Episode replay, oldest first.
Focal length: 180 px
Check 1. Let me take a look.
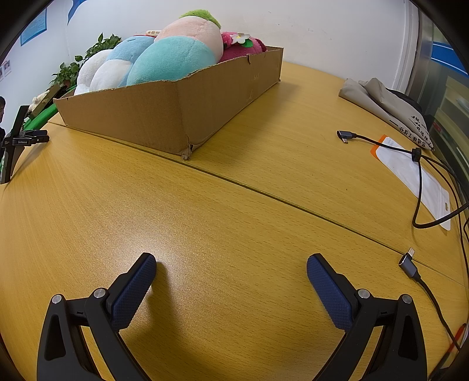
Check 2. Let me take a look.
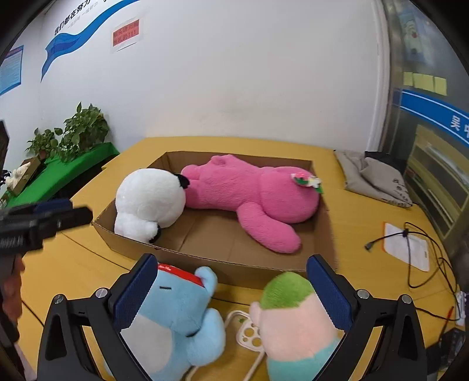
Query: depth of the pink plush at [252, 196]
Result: It's 0.353 m away.
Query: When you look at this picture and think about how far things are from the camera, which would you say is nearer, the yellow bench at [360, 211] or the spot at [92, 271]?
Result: Should be the spot at [92, 271].
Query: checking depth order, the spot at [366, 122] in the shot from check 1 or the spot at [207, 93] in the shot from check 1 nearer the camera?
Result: The spot at [207, 93] in the shot from check 1, by the look of it.
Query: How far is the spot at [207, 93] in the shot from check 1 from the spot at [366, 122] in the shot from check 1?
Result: Straight line: 0.319 m.
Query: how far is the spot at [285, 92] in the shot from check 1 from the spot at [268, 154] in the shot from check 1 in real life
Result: About 0.221 m apart.
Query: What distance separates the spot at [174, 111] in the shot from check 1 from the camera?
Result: It's 0.135 m away.
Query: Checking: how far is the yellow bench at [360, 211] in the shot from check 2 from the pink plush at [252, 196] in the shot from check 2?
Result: Roughly 0.333 m.
